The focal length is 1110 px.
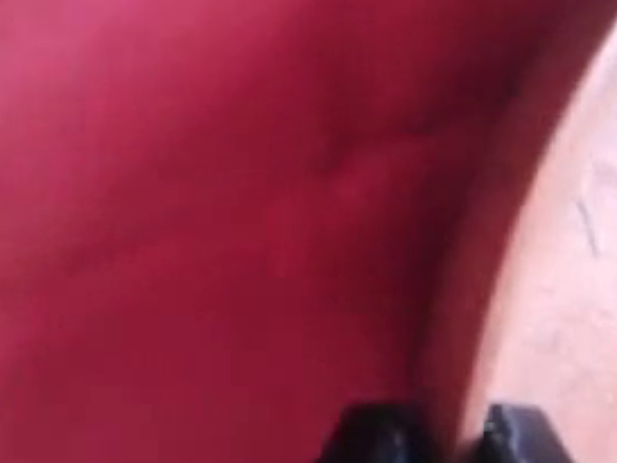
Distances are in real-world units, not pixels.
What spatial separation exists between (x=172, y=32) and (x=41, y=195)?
2.1 centimetres

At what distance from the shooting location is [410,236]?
14.3cm

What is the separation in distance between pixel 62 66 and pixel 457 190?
0.055m

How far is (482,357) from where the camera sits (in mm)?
105

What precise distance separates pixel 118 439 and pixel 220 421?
0.041 feet

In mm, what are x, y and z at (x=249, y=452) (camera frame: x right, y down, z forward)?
(-7, 27, 140)

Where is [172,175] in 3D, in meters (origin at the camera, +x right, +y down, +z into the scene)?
(-0.015, -0.006, 0.123)

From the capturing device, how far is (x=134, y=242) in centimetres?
12.4

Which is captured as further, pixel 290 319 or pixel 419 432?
pixel 290 319

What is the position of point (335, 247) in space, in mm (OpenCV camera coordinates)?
(3, 2, 138)

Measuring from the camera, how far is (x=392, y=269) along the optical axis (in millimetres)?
143

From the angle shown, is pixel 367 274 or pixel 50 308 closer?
pixel 50 308

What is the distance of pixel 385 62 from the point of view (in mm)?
133

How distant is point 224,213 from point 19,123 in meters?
0.025

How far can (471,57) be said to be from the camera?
0.458 ft

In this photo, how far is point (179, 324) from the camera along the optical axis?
13.0 cm

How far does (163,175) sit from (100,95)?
11 millimetres

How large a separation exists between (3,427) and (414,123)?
0.058m

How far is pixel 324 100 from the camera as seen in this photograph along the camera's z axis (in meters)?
0.130

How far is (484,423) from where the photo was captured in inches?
4.30

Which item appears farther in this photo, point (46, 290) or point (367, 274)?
point (367, 274)
